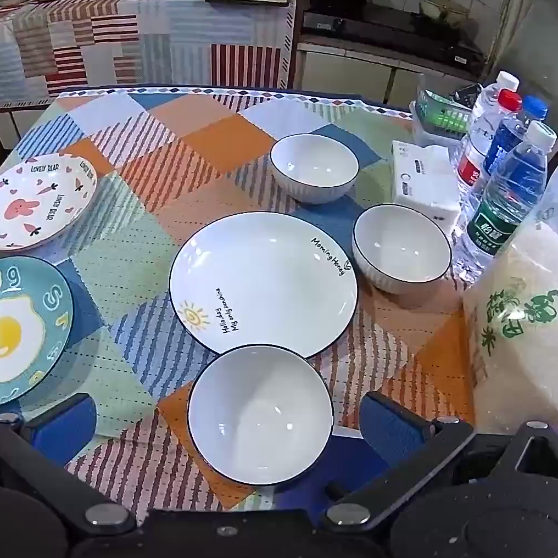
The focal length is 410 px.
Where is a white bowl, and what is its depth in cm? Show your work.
Pixel: (260, 407)
Endpoints: (209, 364), (310, 465)
Apparent size = √((310 − 209)² + (465 − 364)²) = 143 px
Actual size ≈ 11.9 cm
Distance = focal length × actual size ÷ apparent size = 410 × 11.9 ÷ 143 = 34.1 cm
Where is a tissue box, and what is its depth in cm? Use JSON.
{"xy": [425, 179], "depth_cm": 48.6}
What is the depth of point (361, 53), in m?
1.174
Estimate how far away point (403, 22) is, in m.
1.177
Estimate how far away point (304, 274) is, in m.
0.470
